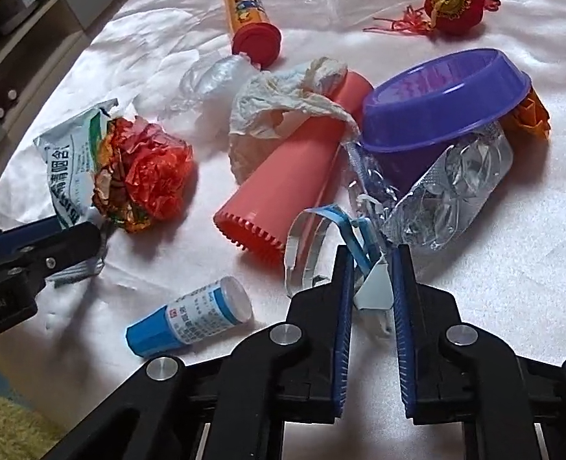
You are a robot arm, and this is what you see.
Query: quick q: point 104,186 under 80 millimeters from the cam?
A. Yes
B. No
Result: B.
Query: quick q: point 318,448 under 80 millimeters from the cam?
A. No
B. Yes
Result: A.
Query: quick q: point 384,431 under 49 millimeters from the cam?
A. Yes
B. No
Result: B.
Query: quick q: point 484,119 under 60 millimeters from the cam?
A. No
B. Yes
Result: A.
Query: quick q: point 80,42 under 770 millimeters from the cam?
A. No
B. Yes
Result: A.
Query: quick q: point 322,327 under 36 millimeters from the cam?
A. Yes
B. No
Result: B.
